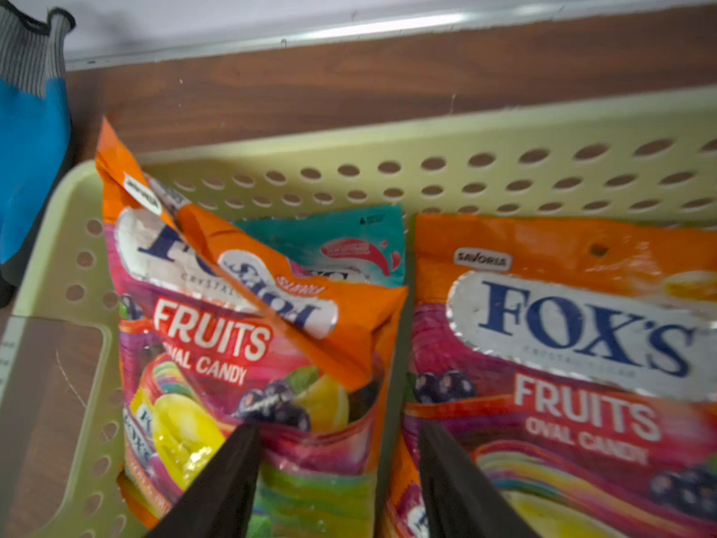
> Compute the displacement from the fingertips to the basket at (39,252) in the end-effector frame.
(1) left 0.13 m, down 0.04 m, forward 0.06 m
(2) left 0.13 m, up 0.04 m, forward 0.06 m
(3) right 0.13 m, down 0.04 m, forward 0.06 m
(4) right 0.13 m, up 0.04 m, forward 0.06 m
(2)
